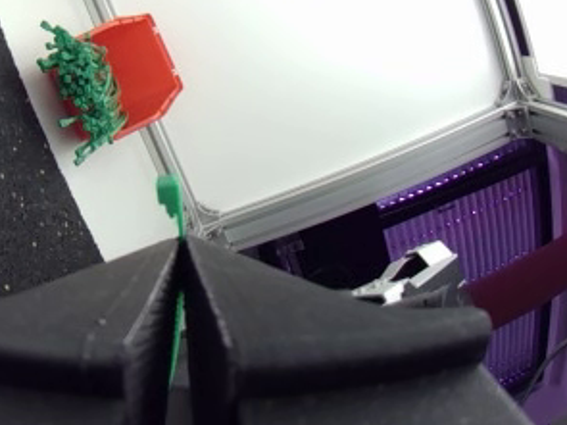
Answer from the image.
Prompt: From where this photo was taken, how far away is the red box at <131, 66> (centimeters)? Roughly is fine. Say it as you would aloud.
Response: Sixty-five centimetres.

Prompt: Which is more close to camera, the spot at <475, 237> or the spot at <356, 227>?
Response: The spot at <356, 227>.

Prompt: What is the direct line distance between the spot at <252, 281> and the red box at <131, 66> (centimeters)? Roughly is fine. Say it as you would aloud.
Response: Sixty-seven centimetres.

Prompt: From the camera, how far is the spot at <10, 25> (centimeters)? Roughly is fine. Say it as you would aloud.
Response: Forty-two centimetres.

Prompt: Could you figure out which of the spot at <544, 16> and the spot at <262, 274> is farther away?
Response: The spot at <544, 16>.

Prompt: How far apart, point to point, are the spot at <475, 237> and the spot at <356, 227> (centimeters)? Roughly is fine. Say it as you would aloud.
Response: One hundred twenty-six centimetres.

